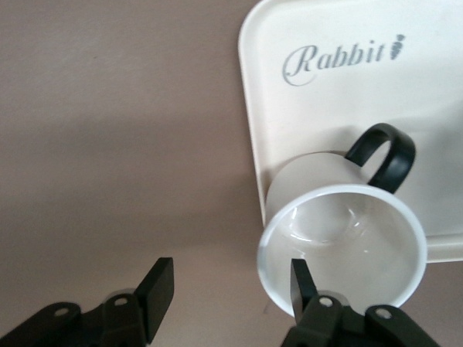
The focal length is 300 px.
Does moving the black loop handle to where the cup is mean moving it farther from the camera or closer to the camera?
farther

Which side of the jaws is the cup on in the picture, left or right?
right

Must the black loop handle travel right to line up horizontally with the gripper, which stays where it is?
nope

